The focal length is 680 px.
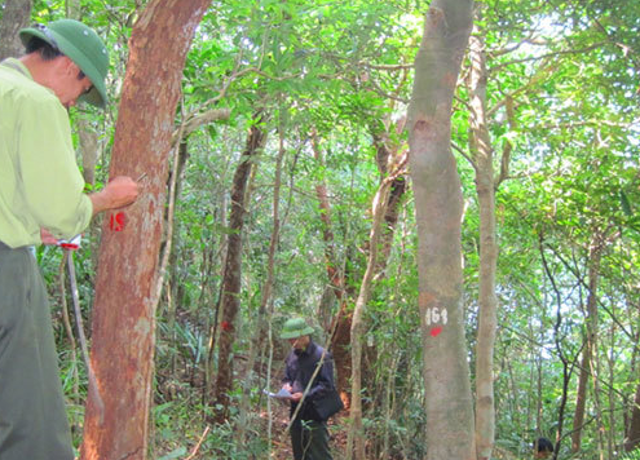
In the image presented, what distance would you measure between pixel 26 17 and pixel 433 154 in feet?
7.04

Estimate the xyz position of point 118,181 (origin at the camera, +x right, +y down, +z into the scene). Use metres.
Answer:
(-0.79, -0.19, 2.69)

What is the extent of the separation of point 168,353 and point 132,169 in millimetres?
4182

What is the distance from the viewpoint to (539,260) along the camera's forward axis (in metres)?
8.03

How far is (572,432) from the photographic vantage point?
244 inches

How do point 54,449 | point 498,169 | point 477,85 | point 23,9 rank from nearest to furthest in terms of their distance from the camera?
point 54,449 < point 23,9 < point 477,85 < point 498,169

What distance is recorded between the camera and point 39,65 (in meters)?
2.68

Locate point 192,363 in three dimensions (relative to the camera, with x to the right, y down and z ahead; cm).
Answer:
(-149, 156, 799)

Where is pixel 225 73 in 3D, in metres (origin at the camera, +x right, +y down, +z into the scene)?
(-0.67, -1.12, 4.93)

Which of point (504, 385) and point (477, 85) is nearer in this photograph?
point (477, 85)

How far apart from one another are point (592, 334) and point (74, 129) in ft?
15.7

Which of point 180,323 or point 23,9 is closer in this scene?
point 23,9

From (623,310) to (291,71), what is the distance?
5.53 metres

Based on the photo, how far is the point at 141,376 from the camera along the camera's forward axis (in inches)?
112

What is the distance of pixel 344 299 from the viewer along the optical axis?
6437 millimetres

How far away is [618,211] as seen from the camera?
211 inches

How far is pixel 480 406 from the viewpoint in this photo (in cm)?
447

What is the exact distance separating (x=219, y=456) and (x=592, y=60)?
4.21 m

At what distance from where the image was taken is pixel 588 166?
221 inches

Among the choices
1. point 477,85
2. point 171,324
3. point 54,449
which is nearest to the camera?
point 54,449

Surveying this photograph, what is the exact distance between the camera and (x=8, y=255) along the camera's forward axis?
2432 mm

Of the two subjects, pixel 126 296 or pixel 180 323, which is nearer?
pixel 126 296

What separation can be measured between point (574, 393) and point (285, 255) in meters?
5.62
